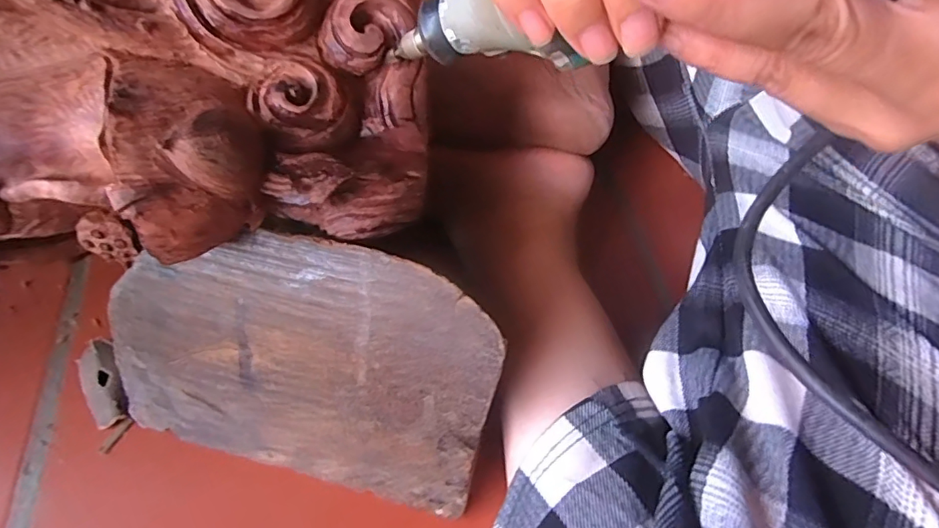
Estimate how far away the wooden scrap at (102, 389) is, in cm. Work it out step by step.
Endpoints: (89, 340), (112, 426)
Actual size ≈ 5.4 cm
Apparent size = √((112 − 89)² + (426 − 340)²) = 89 px
Focal length ≈ 510 px
Depth = focal length × actual size / apparent size = 510 × 5.4 / 89 = 30.9 cm
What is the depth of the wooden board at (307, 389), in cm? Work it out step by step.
Endpoints: (110, 294), (490, 407)
Actual size ≈ 19.7 cm
Apparent size = √((490 − 110)² + (407 − 294)²) = 396 px
Depth = focal length × actual size / apparent size = 510 × 19.7 / 396 = 25.4 cm
